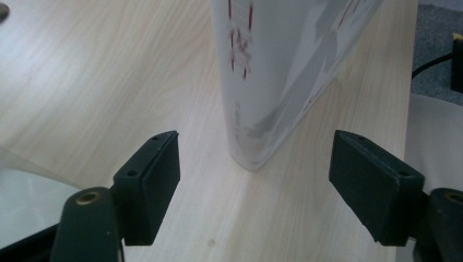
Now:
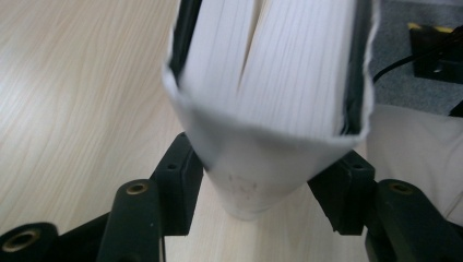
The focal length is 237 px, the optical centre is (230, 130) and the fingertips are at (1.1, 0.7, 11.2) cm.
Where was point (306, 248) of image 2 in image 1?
[330, 207]
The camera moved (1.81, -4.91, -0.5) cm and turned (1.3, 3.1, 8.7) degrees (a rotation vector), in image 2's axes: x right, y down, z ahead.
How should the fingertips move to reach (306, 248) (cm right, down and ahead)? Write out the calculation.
In image 1: (330, 207)
Lens distortion: small
Without the rotation = (330, 207) rotated by (-1.3, -3.1, -8.7) degrees = (327, 196)
Shift in y = 196 - 248 = -52 px
Pixels from centre = 196 - 130 = 66 px
Depth = (focal length * move down - pixels from centre * move ahead) / shift = (237 * (-4.91) - 66 * (-0.5)) / (-52) = (-1163.67 - (-33)) / (-52) = -1130.67 / (-52) = 21.7 cm
Right of the camera = (x - centre x) * depth / focal length = (306 - 230) * 21.7 / 237 = 7.0 cm
Down from the camera = (y - centre y) * depth / focal length = (248 - 130) * 21.7 / 237 = 10.8 cm
From the fingertips = (right, down, depth) - fingertips = (7.0, 10.8, 21.7) - (1.1, 0.7, 11.2) = (5.9, 10.1, 10.5) cm
If I closed now, would that point be between the fingertips? no
